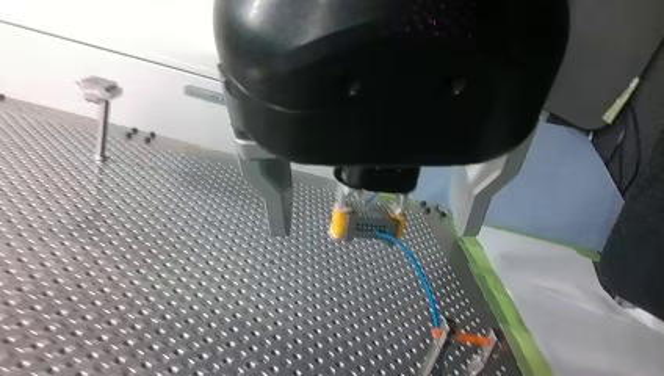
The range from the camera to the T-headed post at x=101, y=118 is 642 mm.
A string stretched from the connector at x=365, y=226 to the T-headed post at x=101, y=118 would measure 436 mm.
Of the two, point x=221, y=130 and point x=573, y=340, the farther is point x=221, y=130.
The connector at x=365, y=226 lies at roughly 407 mm from the camera.
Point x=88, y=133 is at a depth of 747 mm.
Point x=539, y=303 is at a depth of 679 mm.
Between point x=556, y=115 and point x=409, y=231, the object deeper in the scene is point x=556, y=115.
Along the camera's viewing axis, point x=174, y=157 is 760 mm out.
